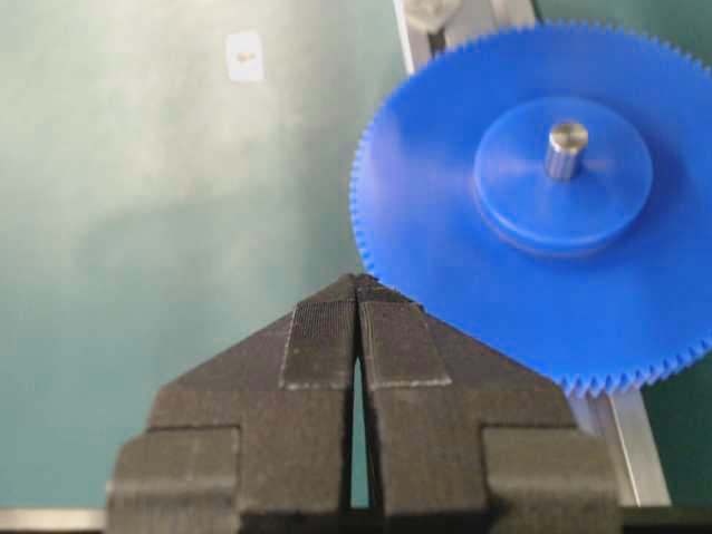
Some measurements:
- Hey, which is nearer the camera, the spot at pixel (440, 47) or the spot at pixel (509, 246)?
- The spot at pixel (509, 246) is the nearer one.
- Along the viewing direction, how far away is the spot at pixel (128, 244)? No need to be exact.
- It's roughly 33cm from the lens.
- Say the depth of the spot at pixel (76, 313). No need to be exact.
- Roughly 32cm from the viewpoint.
